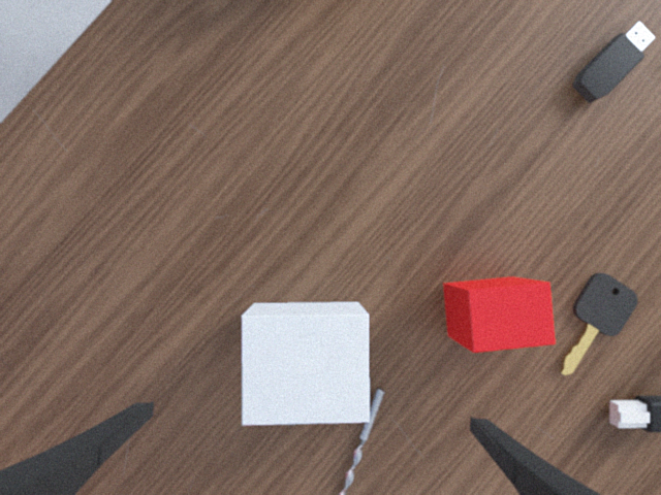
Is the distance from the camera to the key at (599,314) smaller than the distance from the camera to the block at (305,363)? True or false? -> false
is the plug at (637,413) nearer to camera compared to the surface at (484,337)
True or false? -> false
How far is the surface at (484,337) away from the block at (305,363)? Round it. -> about 8cm
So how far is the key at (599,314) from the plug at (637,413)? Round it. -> about 5cm
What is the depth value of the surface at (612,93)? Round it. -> about 24cm
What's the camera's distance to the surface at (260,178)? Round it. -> about 23cm
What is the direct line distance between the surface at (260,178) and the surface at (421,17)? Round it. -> about 12cm
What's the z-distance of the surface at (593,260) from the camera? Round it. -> about 24cm
